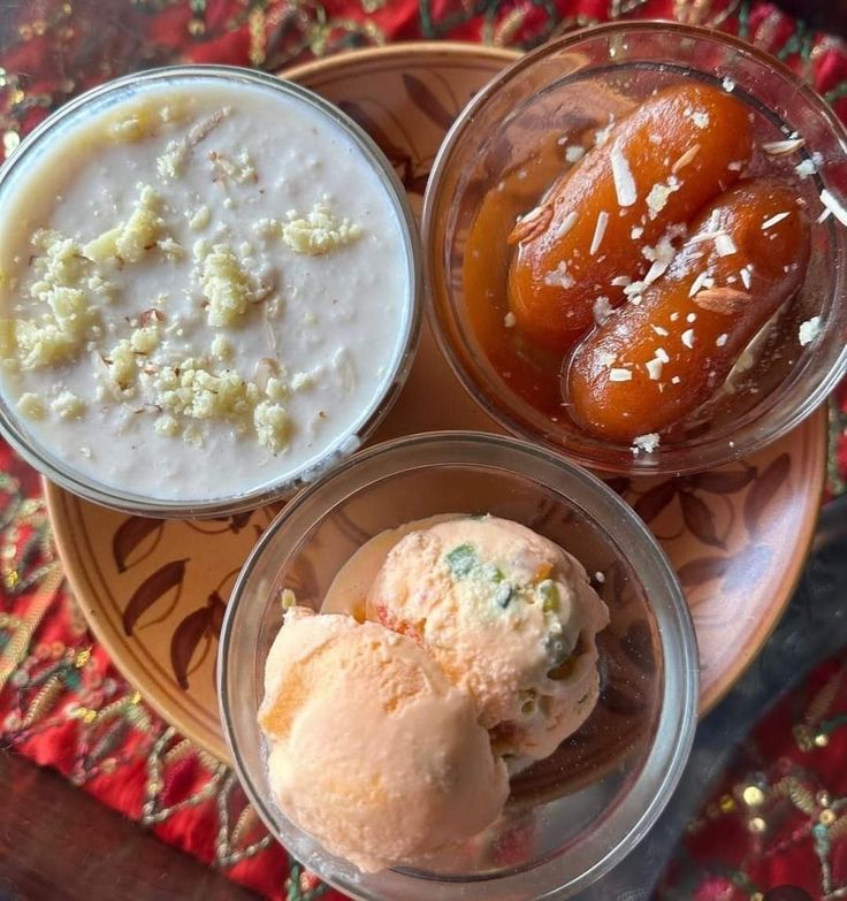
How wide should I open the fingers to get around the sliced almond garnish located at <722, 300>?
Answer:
0.5 centimeters
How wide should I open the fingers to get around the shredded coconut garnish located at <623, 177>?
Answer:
0.4 centimeters
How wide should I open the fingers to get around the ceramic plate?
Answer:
17.9 centimeters
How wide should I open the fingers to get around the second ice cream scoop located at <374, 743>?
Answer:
5.4 centimeters
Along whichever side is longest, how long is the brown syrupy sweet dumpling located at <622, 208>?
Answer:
6.6 centimeters
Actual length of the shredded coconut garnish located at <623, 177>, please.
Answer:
1.4 centimeters
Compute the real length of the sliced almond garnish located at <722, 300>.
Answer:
1.2 centimeters
